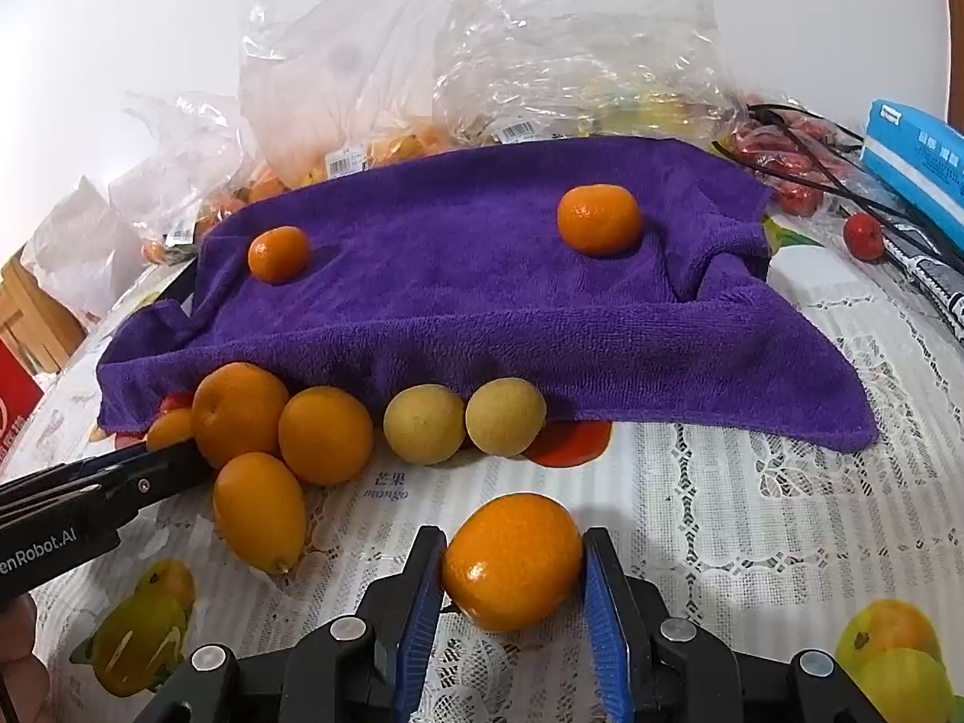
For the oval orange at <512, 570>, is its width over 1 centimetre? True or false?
true
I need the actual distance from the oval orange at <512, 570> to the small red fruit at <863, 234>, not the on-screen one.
25.4 centimetres
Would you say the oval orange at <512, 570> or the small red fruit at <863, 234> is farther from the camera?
the small red fruit
